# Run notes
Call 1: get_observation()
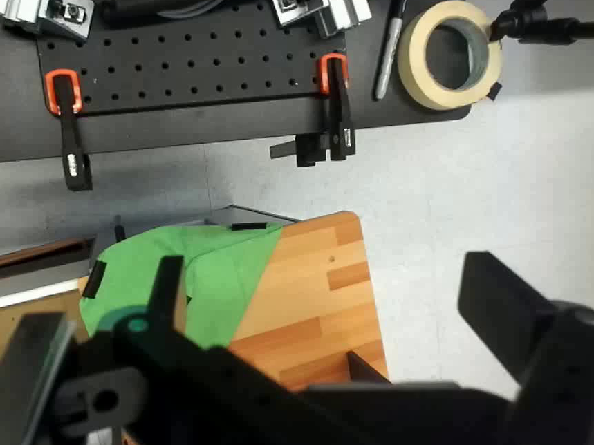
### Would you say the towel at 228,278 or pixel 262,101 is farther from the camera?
The towel at 228,278.

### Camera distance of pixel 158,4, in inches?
Roughly 18.2 in.

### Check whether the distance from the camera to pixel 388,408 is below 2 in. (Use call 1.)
No.

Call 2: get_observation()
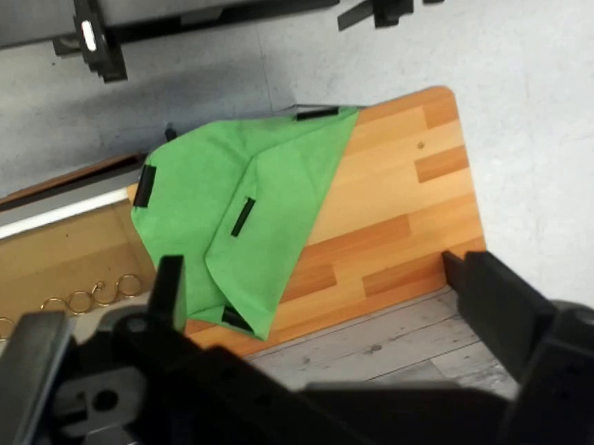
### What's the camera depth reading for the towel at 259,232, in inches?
Roughly 22.9 in.

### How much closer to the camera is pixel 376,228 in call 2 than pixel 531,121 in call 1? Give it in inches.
35.4 in.

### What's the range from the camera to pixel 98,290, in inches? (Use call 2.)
Roughly 25.8 in.

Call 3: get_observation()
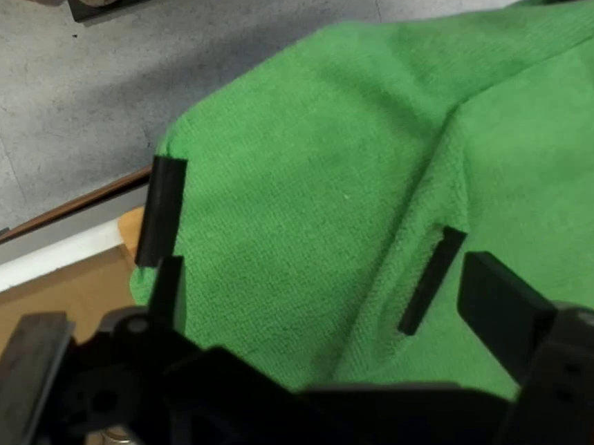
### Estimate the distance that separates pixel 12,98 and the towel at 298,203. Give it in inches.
Roughly 28.2 in.

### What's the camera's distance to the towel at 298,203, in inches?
Roughly 9.0 in.

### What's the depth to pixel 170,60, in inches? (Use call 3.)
Roughly 29.7 in.

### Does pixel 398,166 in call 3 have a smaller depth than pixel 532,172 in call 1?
Yes.

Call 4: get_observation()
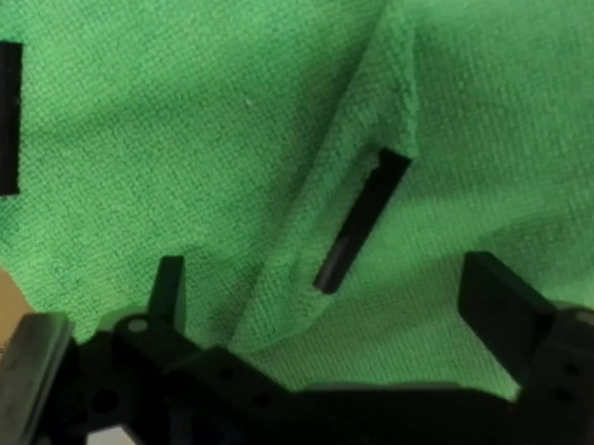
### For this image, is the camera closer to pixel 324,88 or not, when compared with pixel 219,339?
Yes.

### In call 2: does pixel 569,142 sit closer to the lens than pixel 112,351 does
No.

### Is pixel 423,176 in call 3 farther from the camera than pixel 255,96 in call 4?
Yes.

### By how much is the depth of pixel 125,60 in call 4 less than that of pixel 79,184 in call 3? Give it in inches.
25.1 in.

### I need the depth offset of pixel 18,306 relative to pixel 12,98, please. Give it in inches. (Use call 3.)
Roughly -17.5 in.

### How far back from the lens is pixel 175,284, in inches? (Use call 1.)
Roughly 5.2 in.

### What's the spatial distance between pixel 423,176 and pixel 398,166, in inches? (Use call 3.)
Roughly 0.4 in.

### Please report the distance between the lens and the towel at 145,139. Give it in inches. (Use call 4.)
Roughly 6.4 in.

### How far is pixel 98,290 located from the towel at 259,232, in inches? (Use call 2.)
Roughly 9.8 in.

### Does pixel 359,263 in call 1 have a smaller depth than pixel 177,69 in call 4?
No.

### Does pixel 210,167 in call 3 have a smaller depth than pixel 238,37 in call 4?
No.

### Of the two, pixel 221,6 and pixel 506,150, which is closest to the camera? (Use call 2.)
Pixel 221,6.

